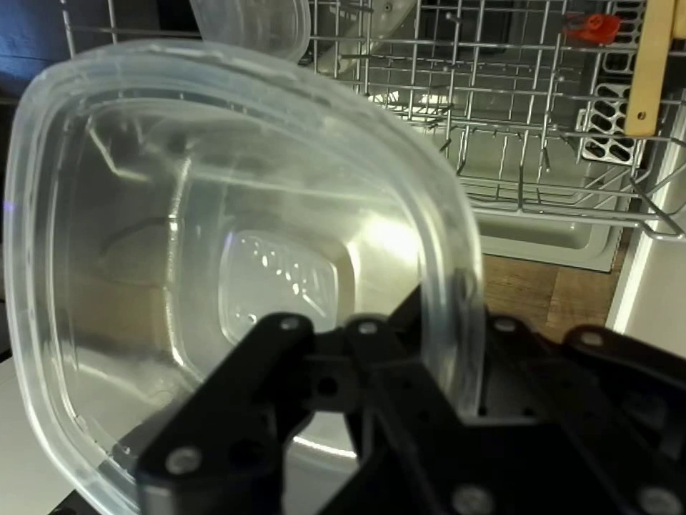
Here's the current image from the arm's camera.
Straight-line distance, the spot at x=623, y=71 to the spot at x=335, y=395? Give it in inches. 19.0 in
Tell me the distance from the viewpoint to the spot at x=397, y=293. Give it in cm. 20.6 cm
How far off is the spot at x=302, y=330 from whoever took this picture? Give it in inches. 4.8 in
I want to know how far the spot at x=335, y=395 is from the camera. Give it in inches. 4.2 in
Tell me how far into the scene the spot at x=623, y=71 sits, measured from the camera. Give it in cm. 46.9 cm
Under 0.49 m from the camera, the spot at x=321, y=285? yep
